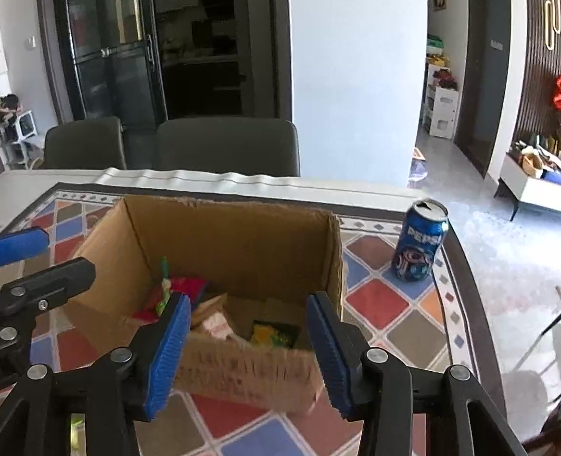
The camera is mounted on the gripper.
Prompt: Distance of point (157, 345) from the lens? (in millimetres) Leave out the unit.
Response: 82

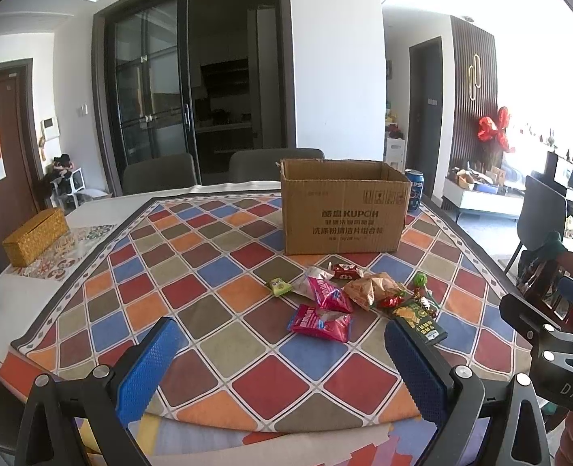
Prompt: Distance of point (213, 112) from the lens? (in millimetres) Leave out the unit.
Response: 3308

